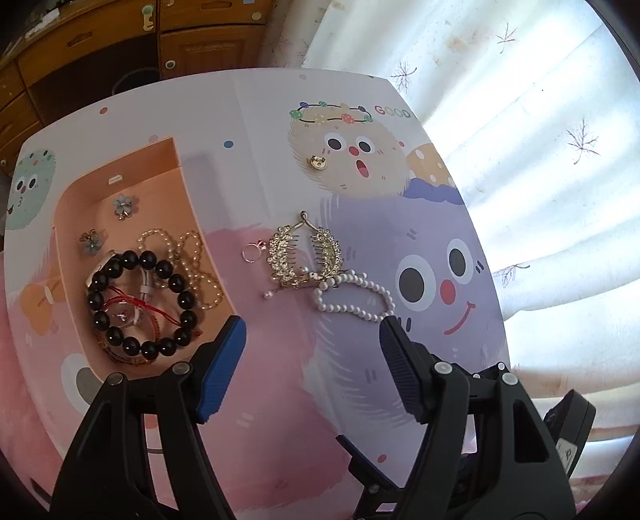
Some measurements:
What's the 3D distance the spot at pixel 335,53 to the pink tray at 188,200 in cm? 46.1 centimeters.
Which has the lower depth value, the spot at pixel 400,93 or the small gold charm at 318,163? The small gold charm at 318,163.
Using depth, how far is the small gold charm at 318,163 from the spot at pixel 162,322 in cm? 23.1 centimeters.
Find the distance between the gold hair comb at 306,254 and the camera. [cm] 23.9 centimeters.
depth of the pink tray at 188,200
[cm] 21.0 centimeters.
